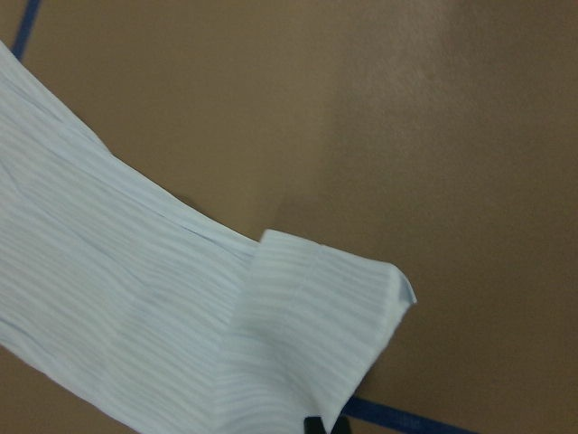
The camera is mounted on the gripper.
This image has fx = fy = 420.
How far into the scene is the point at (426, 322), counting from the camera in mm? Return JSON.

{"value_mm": 203}

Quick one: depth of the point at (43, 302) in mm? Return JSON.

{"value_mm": 229}

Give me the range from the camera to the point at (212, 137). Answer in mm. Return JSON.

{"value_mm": 232}

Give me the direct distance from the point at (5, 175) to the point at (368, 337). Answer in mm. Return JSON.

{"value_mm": 225}

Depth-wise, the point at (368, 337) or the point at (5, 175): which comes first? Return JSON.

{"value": "point at (368, 337)"}

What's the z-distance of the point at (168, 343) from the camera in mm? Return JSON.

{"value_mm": 216}

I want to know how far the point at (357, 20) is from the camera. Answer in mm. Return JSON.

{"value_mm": 230}

